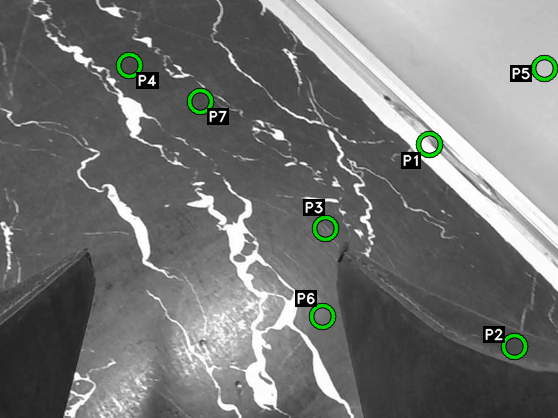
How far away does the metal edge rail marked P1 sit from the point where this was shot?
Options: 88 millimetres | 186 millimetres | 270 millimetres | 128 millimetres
270 millimetres
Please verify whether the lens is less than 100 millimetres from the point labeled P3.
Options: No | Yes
No
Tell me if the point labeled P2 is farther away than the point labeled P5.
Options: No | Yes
No
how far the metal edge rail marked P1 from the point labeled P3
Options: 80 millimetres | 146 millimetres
80 millimetres
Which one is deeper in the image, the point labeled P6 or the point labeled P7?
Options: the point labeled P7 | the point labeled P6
the point labeled P7
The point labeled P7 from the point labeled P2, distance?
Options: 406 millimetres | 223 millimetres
223 millimetres
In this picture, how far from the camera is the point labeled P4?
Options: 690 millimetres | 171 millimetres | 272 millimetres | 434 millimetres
272 millimetres
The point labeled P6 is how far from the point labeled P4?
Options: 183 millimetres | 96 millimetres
183 millimetres
